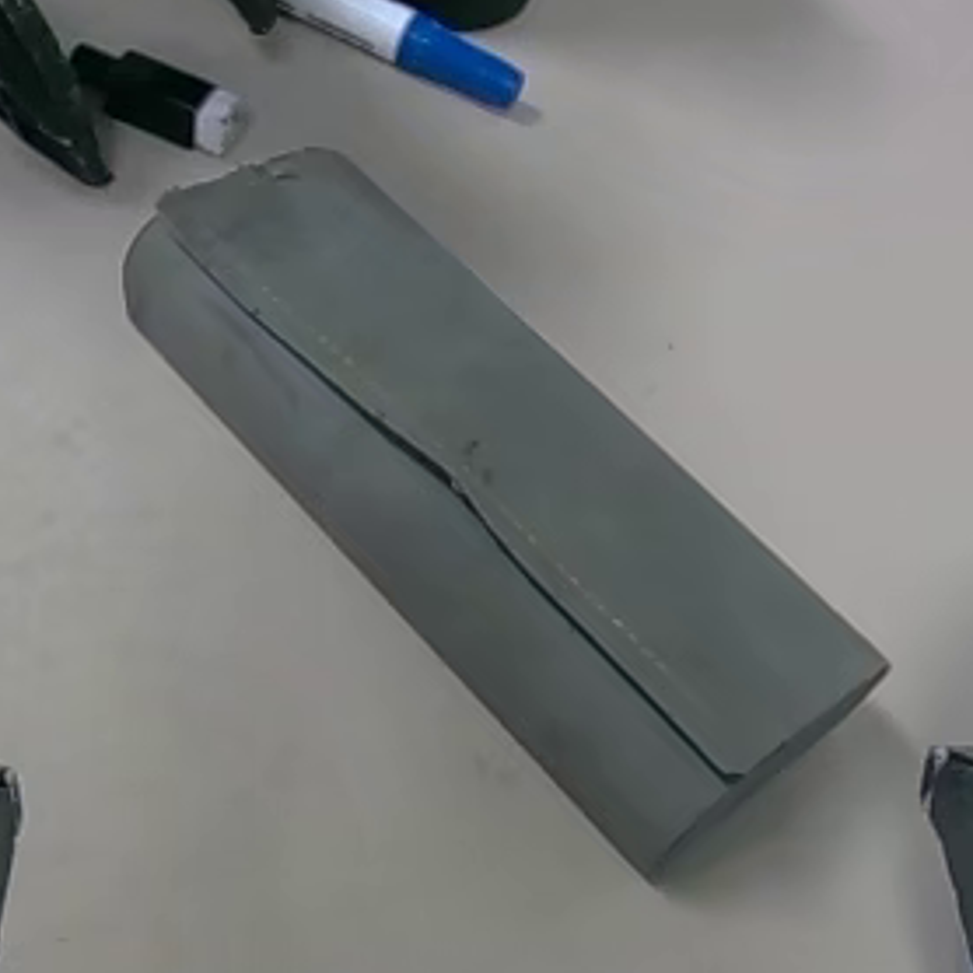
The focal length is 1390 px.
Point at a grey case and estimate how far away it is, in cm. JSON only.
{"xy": [663, 663], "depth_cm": 21.6}
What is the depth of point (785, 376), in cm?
30.2
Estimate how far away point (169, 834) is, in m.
0.213
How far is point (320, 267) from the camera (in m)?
0.252
